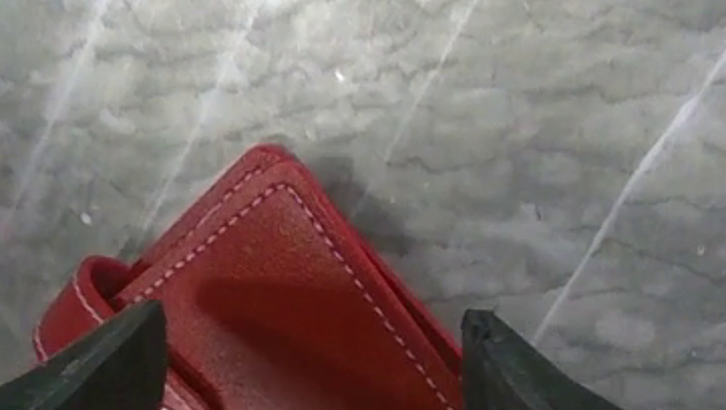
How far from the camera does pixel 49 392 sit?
0.100m

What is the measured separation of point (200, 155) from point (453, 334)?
2.37 inches

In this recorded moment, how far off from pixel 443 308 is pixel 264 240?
1.46 inches

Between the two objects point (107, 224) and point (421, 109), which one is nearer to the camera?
point (421, 109)

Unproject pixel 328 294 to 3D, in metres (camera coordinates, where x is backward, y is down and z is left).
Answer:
(-0.151, 0.015, 0.006)

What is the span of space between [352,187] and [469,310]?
3.3cm

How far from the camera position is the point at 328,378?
15.4 centimetres

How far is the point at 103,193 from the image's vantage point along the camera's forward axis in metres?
0.180

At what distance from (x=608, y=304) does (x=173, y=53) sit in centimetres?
9.4

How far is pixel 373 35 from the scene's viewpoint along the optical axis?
0.513 feet

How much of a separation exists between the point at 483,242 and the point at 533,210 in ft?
0.036

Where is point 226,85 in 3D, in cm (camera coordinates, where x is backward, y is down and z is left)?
(-16.6, -2.3, 2.6)

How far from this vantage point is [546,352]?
0.161 metres

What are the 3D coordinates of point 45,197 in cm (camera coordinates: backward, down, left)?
(-18.4, -0.1, 6.8)

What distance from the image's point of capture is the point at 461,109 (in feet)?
0.509

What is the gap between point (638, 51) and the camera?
14.5cm

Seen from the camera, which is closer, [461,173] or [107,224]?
[461,173]

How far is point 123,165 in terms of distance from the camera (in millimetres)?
177

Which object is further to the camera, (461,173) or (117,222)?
(117,222)

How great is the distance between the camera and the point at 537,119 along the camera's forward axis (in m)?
0.152
